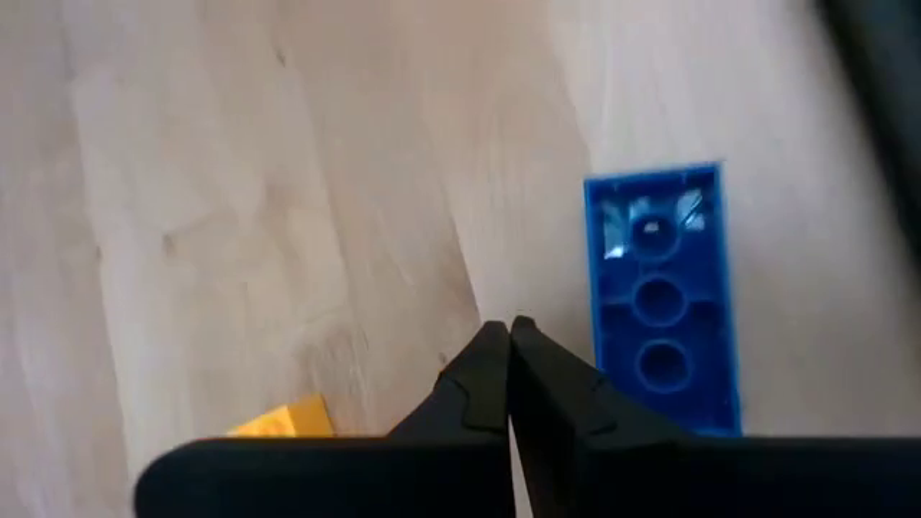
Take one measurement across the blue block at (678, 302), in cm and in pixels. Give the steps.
Actual span ~ 3.2 cm
Endpoints: (591, 310), (730, 298)
Span in the image = sqrt((730 - 591)**2 + (310 - 298)**2) = 140 px
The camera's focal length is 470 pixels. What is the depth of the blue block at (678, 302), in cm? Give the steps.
Distance from the camera = focal length * actual span / span in the image = 470 * 3.2 / 140 = 10.7 cm
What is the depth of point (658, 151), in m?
0.13
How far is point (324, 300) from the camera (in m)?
0.17
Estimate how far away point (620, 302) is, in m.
0.11
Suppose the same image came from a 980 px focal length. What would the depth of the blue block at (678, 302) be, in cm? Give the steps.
Distance from the camera = focal length * actual span / span in the image = 980 * 3.2 / 140 = 22.4 cm
